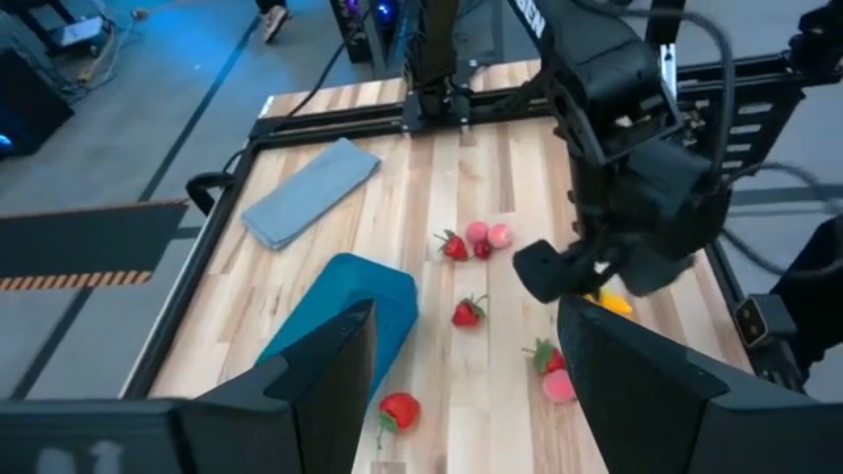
If I want the jaws centered on the pink round fruit near (557, 386) vertically in the wrist view, how far up or down do I go? I need it in mm.

243 down

How much more forward travel do the fingers need to be level with the pink round fruit near (557, 386)? I need it in mm. Number only.

274

The pink round fruit near (557, 386), left or right of the fingertips, and how much? I need it in mm.

128 to the right

